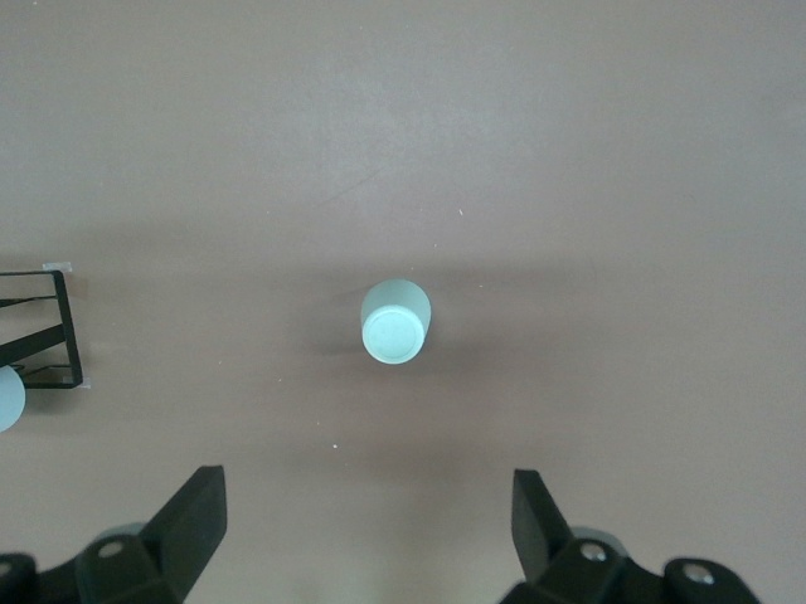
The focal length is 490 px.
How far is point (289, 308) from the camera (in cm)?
52.6
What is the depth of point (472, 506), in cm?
58.0
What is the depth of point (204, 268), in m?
0.516
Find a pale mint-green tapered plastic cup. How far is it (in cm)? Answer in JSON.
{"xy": [396, 308], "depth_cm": 43.6}
